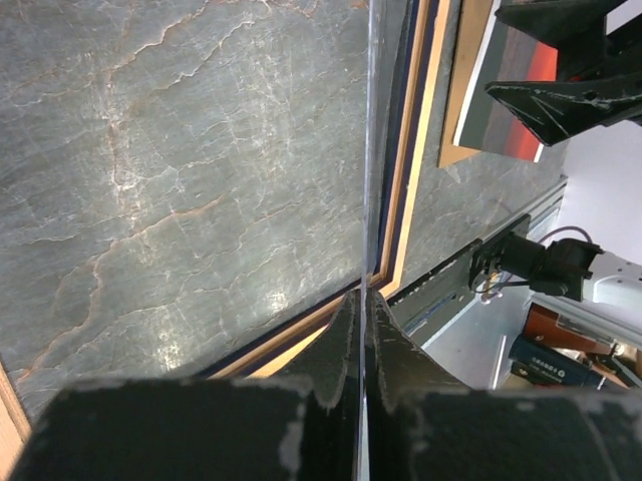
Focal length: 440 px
Question: Range to point 562,218? Use a full sentence.
Answer: The distance between the lens and point 562,218 is 91.3 cm.

Question: point 21,67 further than 50 cm from cam
(yes/no)
Answer: no

Question: Give me the range from the camera to point 183,266. Use a full sentence.
Answer: From where the picture was taken, point 183,266 is about 28.4 cm away.

Question: Can you tell how far point 21,165 is from the camera? Use a full sentence.
Answer: From the lens, point 21,165 is about 20.6 cm away.

Question: What is the depth value of point 342,53? Use a full sentence.
Answer: From the viewpoint of this photo, point 342,53 is 31.0 cm away.

Question: How far back from the lens is point 6,161? Use a full sentence.
Answer: In camera coordinates, point 6,161 has a depth of 20.2 cm.

Question: dist point 580,394 to point 562,218? Use a full sentence.
Answer: Point 580,394 and point 562,218 are 102.4 cm apart.

